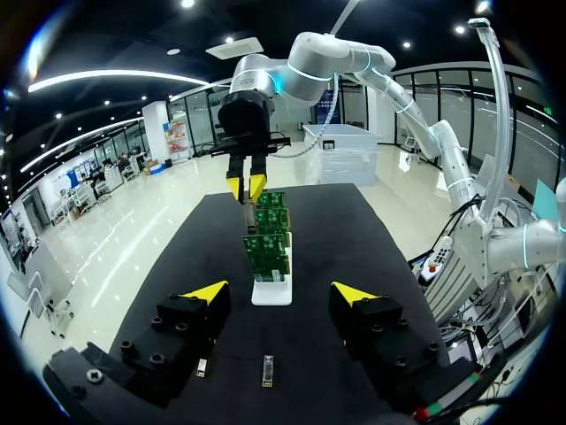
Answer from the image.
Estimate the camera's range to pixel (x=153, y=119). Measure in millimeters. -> ~4330 mm
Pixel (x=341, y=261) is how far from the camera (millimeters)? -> ~419 mm
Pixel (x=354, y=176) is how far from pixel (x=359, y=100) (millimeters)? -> ~3772 mm
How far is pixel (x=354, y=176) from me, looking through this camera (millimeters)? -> ~2478 mm
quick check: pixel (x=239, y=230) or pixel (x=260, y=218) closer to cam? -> pixel (x=260, y=218)
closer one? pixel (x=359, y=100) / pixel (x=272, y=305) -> pixel (x=272, y=305)
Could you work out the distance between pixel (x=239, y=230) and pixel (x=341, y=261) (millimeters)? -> ~320 mm
